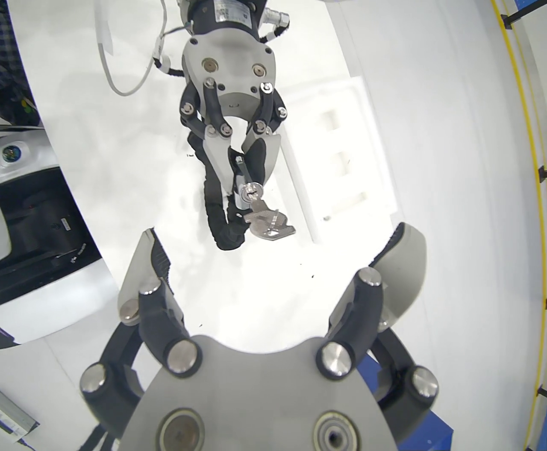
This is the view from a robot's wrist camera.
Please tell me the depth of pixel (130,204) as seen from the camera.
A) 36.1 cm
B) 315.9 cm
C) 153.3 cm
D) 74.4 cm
A)
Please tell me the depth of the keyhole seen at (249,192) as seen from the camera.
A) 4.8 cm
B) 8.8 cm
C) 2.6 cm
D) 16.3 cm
D)
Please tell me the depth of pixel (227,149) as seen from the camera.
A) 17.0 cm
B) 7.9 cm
A)
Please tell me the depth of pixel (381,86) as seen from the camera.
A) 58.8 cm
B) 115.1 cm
B)
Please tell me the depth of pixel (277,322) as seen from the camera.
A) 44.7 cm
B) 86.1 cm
A)
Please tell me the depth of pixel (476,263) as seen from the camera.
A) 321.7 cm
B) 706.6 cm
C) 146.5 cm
C)
